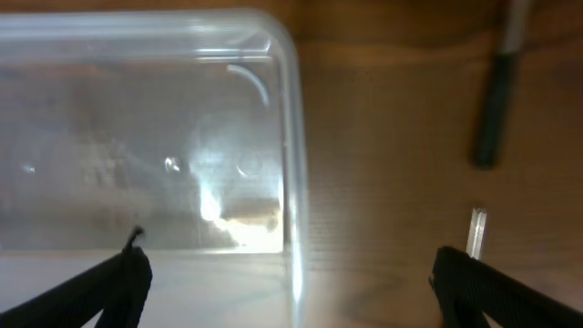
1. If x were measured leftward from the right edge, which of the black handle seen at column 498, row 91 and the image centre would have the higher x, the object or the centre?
The centre
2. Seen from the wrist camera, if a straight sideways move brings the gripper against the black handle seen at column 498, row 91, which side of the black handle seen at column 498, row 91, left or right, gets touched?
Left
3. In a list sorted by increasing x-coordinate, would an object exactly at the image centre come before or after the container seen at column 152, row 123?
After
